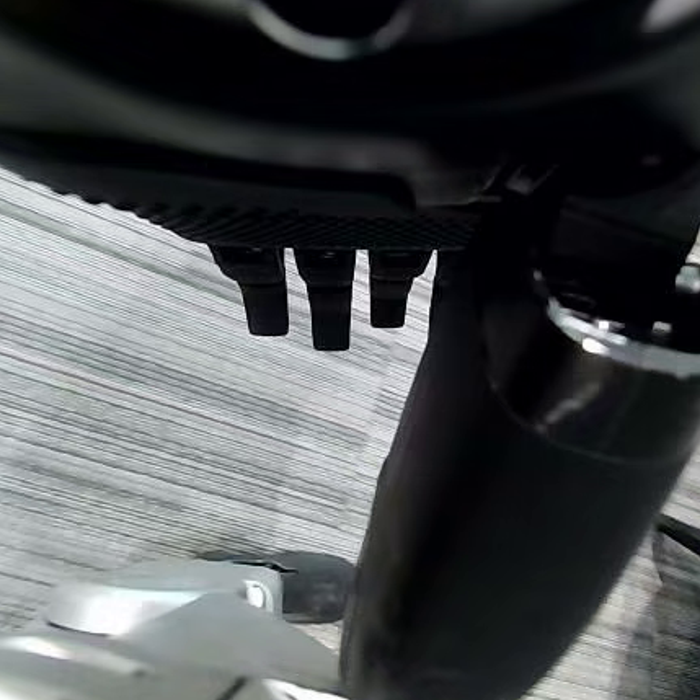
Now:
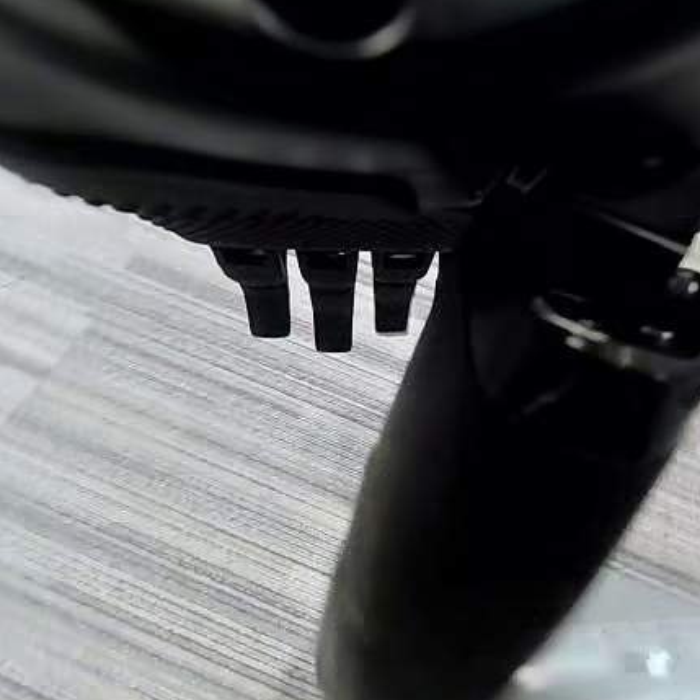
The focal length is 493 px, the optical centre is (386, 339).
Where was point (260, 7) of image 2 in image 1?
on the gripper
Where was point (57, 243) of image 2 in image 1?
out of view
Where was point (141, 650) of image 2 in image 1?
out of view
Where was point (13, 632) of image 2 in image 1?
out of view
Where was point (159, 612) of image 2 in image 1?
out of view
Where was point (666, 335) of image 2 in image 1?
on the gripper
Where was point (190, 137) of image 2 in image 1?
on the gripper
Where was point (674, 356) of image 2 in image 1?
on the gripper
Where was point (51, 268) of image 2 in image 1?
out of view
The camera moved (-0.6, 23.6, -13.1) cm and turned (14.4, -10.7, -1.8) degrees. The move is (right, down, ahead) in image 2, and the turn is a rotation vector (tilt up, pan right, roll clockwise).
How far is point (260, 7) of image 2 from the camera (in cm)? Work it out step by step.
Match in image 1: it moves with the camera, so can't triangulate
Depth ≈ 4.3 cm
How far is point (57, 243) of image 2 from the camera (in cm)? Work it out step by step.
Match in image 1: out of view, so can't triangulate
Depth ≈ 74.0 cm
